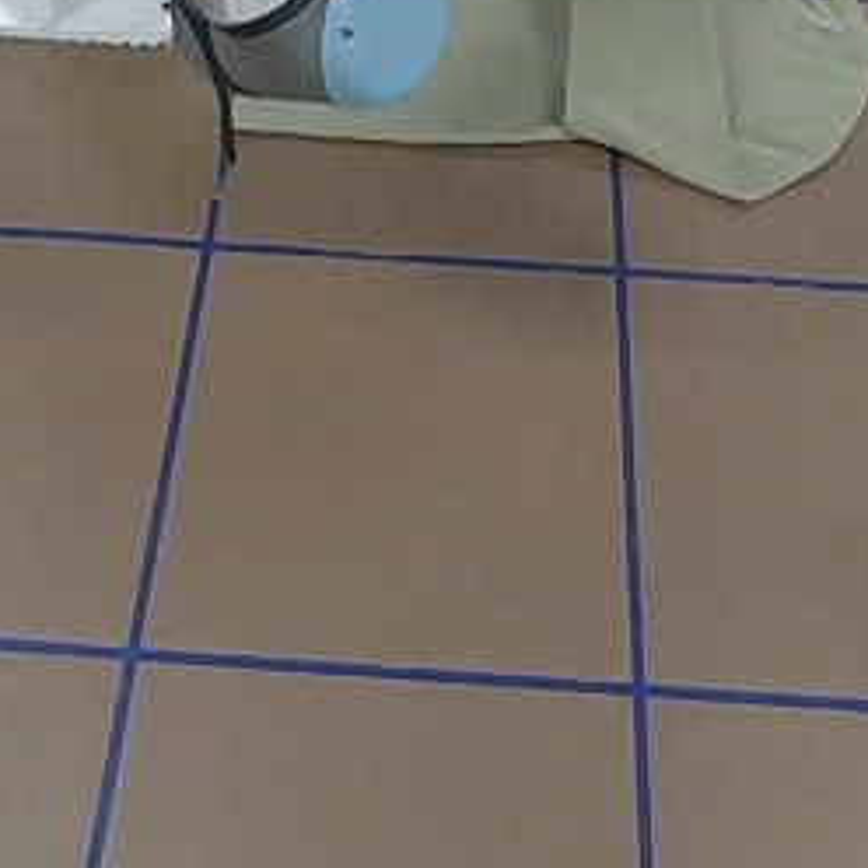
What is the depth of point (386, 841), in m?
0.947
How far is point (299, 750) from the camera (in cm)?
98.3
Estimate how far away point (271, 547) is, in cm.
107.9
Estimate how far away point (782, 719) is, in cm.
99.7
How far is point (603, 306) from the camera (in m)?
1.222
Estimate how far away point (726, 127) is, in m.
1.326
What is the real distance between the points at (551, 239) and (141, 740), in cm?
59.5
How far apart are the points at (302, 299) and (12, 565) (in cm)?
35.3
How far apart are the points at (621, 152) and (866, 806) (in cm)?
64.3
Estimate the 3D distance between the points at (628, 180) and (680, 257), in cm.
10.5
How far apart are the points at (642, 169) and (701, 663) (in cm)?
50.7
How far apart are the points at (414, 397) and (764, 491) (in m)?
0.314
